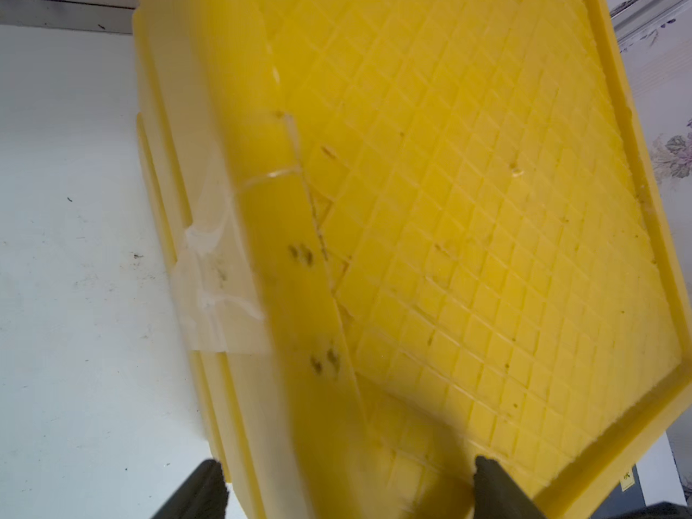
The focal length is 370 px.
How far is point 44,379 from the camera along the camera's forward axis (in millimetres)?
231

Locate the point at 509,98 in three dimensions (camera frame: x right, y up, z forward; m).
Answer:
(0.059, 0.054, 0.132)

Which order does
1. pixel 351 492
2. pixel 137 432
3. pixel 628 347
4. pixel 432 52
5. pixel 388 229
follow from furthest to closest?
pixel 137 432, pixel 628 347, pixel 432 52, pixel 388 229, pixel 351 492

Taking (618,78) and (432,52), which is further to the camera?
(618,78)

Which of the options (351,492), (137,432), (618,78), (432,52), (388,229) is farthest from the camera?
(137,432)

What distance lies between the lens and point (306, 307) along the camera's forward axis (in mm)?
72

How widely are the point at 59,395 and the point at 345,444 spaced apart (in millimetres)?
246

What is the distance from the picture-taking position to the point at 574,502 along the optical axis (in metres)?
0.102

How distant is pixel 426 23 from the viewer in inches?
4.59

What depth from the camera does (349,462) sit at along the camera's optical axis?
0.071 meters

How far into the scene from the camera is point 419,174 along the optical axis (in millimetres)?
105

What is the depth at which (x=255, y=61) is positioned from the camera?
7.6 centimetres

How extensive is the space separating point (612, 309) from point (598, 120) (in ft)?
0.265

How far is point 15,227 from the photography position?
0.239 meters

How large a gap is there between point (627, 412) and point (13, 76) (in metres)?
0.385

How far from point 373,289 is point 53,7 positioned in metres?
0.347

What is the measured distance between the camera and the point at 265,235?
0.072 meters

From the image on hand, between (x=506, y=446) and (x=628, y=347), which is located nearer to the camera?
(x=506, y=446)

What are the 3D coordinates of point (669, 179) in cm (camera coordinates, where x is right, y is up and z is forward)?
(52.1, 12.0, 57.3)

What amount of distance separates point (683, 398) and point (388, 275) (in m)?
0.145

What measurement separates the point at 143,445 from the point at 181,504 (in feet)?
0.687

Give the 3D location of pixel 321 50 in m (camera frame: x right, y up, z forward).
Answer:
(-0.006, 0.049, 0.094)

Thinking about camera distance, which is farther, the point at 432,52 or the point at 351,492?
the point at 432,52
